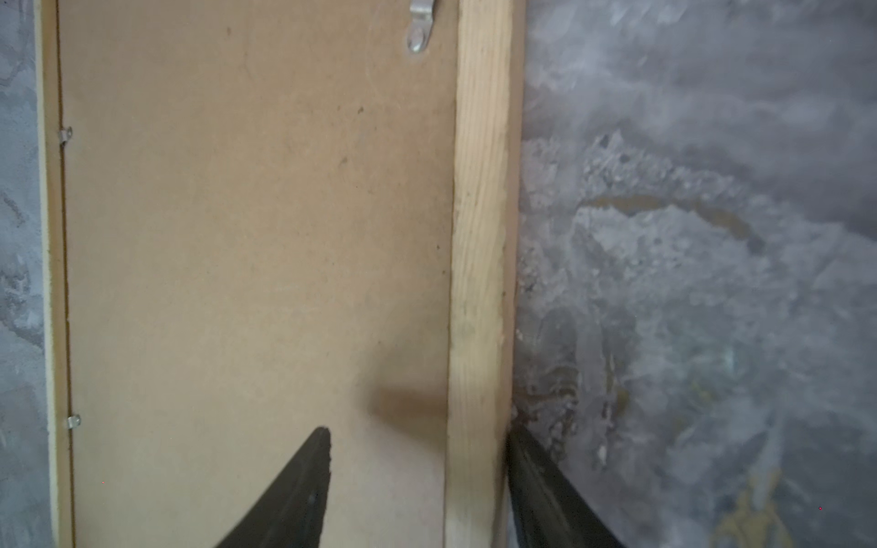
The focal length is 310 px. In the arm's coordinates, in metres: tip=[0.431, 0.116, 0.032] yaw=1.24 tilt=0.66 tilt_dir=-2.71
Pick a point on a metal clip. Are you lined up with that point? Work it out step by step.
Metal clip: at (418, 46)
Where the gripper would land if lowered vertically: (432, 424)
Error right in the image ≈ 0.000 m
Error up in the image ≈ 0.116 m
Image right, in the arm's axes = (cos(yaw), sin(yaw)) = (cos(1.24), sin(1.24)) = (0.325, 0.946)
Image up, in the arm's axes = (-sin(yaw), cos(yaw)) = (-0.946, 0.325)
Move = error right × image right + error up × image up = 0.000 × (0.325, 0.946) + 0.116 × (-0.946, 0.325) = (-0.110, 0.038) m
Target = tip + move = (0.431, 0.116) + (-0.110, 0.038) = (0.321, 0.154) m
Distance to move = √((-0.110)² + 0.038²) = 0.116 m
Lined up (within 0.02 m)? 0.116 ≥ 0.02, so no
